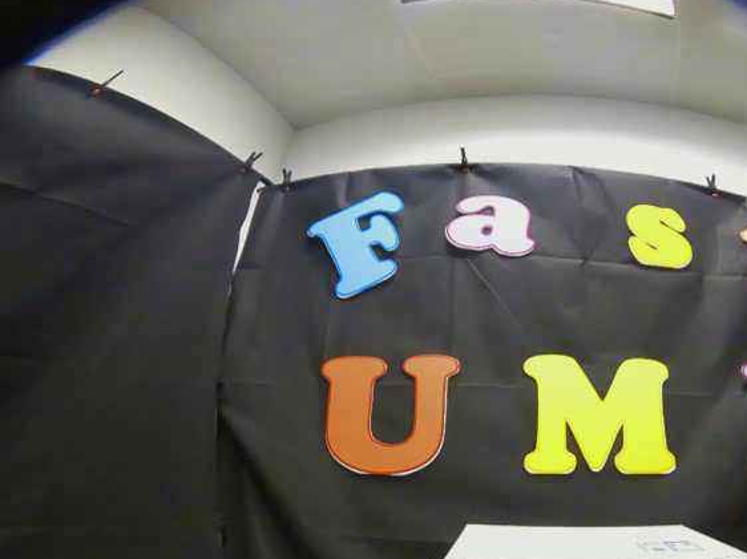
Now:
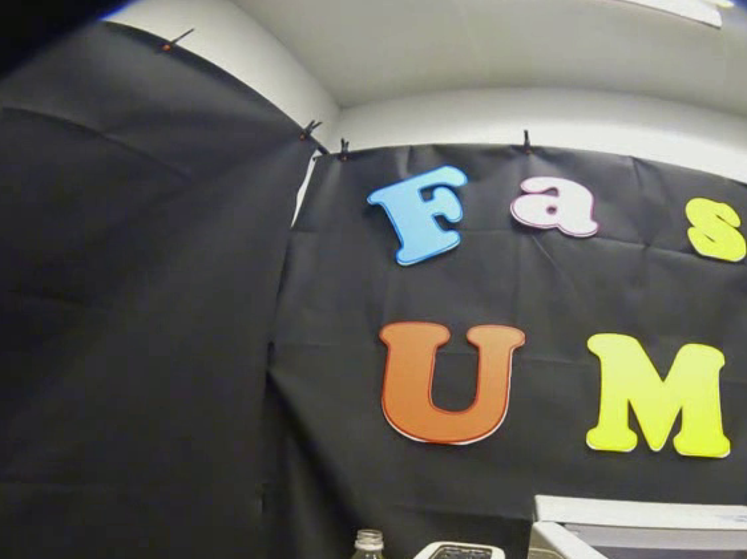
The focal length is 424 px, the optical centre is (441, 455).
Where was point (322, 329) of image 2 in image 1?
[266, 368]
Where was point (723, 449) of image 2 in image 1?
[668, 465]
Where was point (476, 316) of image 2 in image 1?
[412, 346]
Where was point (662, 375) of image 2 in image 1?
[601, 393]
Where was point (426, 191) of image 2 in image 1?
[363, 220]
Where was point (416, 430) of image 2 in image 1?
[358, 463]
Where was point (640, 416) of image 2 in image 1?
[578, 437]
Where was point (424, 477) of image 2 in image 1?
[368, 507]
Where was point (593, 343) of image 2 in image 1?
[529, 365]
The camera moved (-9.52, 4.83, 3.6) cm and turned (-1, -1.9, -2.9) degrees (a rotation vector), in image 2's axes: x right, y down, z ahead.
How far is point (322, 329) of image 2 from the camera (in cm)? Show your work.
In image 1: (266, 368)
Lens distortion: too large to triangulate
Estimated depth ≈ 84.9 cm
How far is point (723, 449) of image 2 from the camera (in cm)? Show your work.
In image 1: (668, 465)
Lens distortion: too large to triangulate
Estimated depth ≈ 79.2 cm
